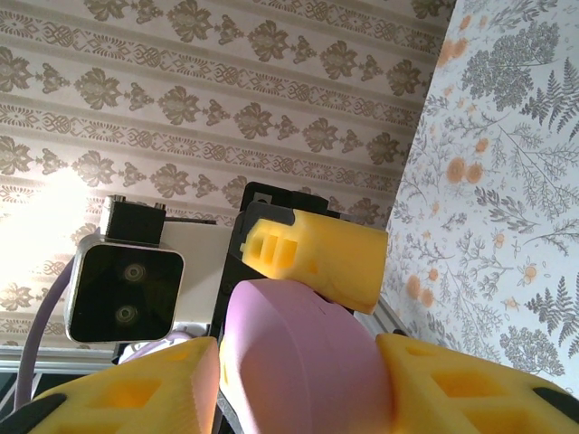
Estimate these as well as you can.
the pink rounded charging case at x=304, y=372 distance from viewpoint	0.074 m.
